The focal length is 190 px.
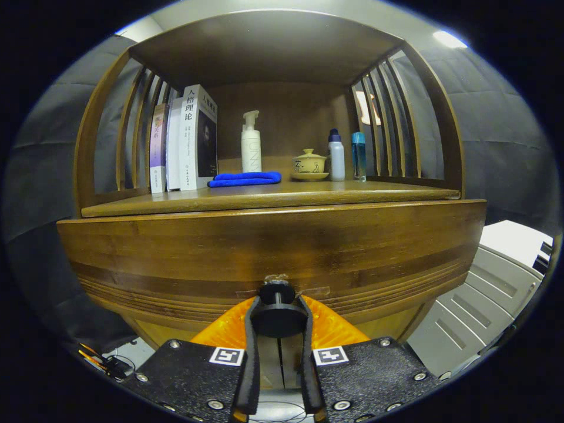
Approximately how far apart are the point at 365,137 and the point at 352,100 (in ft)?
0.516

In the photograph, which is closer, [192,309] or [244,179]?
[192,309]

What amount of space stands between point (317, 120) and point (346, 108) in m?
0.116

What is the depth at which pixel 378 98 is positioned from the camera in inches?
13.47

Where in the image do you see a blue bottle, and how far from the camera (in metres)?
[359, 155], 0.436 metres

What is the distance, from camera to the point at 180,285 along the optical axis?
14.8cm

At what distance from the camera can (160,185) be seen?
13.64 inches

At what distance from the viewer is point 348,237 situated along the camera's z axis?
0.486 feet

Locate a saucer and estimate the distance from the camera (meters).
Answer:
(309, 177), 0.408 meters

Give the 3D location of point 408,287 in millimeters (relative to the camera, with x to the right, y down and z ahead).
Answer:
(141, 94, 162)

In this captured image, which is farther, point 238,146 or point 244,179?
point 238,146

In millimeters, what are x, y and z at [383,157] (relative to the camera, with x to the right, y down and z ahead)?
(245, -153, 402)

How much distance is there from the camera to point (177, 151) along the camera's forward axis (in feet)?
1.075

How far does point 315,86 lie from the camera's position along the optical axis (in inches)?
18.47

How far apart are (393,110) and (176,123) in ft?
1.486

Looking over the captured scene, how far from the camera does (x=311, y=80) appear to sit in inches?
17.78

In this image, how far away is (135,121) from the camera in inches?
10.16

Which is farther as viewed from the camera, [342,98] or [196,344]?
[342,98]

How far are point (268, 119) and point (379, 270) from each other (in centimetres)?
50.5
